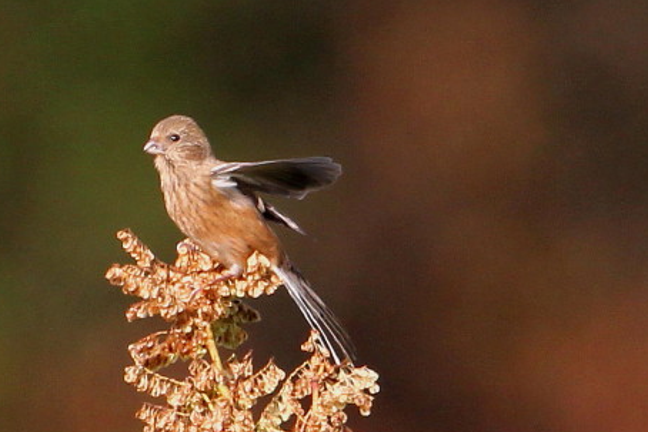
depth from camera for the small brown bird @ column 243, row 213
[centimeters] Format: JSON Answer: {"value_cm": 97.0}
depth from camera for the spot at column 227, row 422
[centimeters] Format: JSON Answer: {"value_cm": 67.8}
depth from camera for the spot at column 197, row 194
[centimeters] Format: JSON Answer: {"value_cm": 98.3}
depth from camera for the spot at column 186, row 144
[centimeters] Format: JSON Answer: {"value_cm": 100.6}
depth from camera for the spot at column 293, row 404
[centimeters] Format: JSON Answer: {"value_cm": 69.0}
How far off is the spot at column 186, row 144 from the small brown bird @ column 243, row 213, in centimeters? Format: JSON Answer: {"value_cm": 5.4}
